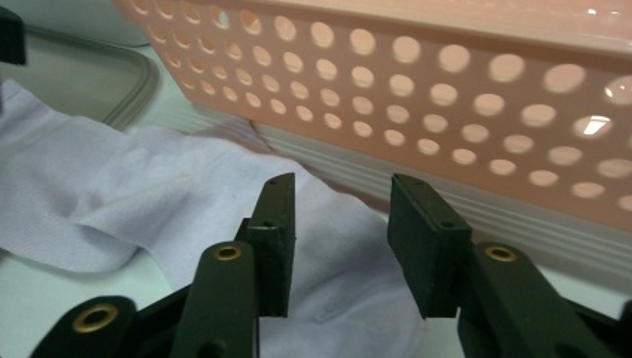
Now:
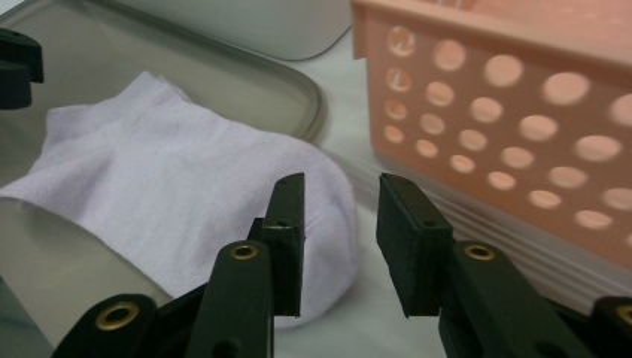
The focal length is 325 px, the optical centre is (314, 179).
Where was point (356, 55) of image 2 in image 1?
[121, 20]
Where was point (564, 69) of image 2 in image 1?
[204, 3]
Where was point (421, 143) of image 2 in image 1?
[200, 85]
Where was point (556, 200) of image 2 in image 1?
[280, 105]
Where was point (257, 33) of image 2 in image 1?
[95, 24]
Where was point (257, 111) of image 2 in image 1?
[100, 87]
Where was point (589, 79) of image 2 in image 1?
[218, 7]
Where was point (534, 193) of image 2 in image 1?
[268, 104]
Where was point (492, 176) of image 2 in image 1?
[245, 98]
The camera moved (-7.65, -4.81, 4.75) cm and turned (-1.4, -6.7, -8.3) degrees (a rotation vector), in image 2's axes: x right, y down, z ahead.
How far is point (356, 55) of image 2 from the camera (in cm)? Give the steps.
In image 1: (121, 20)
Lens distortion: small
With the camera's turn undone = (121, 20) rotated by (1.4, 6.7, 8.3) degrees = (191, -3)
Disparity in x = 191 - 356 = -165 px
Pixels from centre = 191 - 314 = -123 px
Depth = (focal length * move right - pixels from centre * move ahead) / disparity = (325 * (-7.65) - (-123) * 4.75) / (-165) = (-2486.25 - (-584.25)) / (-165) = -1902 / (-165) = 11.5 cm
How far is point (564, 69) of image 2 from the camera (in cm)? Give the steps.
In image 1: (204, 3)
Lens distortion: small
With the camera's turn undone = (204, 3) rotated by (1.4, 6.7, 8.3) degrees = (270, -14)
Disparity in x = 270 - 564 = -294 px
Pixels from centre = 270 - 314 = -44 px
Depth = (focal length * move right - pixels from centre * move ahead) / disparity = (325 * (-7.65) - (-44) * 4.75) / (-294) = (-2486.25 - (-209)) / (-294) = -2277.25 / (-294) = 7.7 cm
